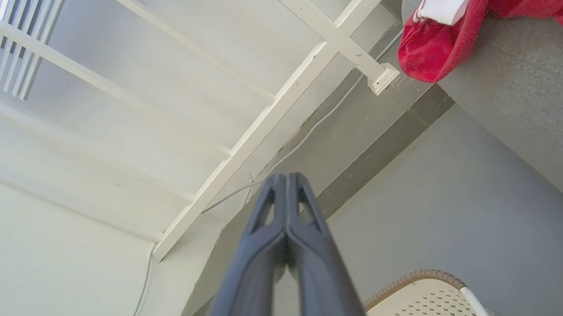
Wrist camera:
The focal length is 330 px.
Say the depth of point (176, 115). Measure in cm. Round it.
106
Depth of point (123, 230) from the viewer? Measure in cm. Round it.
101
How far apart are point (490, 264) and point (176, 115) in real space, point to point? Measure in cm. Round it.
92
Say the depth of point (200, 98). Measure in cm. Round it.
104
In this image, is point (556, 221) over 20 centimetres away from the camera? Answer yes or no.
Yes
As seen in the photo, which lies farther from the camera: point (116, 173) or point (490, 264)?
point (116, 173)
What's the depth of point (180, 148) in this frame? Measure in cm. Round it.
112
